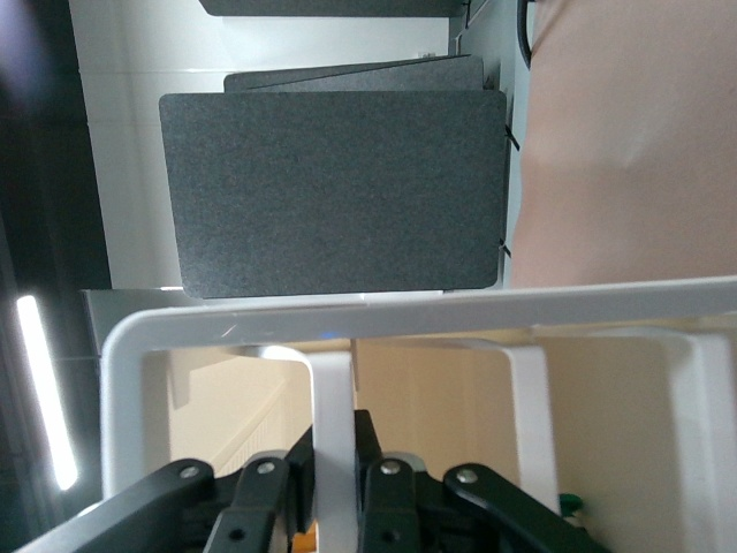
<question>Could you estimate how far the spot at (552, 167) is from the camera in centimeters?</question>
<answer>47.0 cm</answer>
<question>From where this photo was taken, how far away is the spot at (637, 460) in centimeters?</question>
<answer>20.0 cm</answer>
<question>Tell me the distance between the spot at (637, 460) and the spot at (552, 167). I need it in centimeters.</question>
<answer>34.4 cm</answer>
<question>Estimate depth: the spot at (357, 335). I need it in centimeters.</question>
<answer>14.4 cm</answer>
<question>Which one's nearer, the spot at (689, 441) or the spot at (569, 136)?</question>
<answer>the spot at (689, 441)</answer>
<question>Which is closer to where the photo was taken from, the spot at (212, 502) or the spot at (236, 524)?</question>
<answer>the spot at (236, 524)</answer>
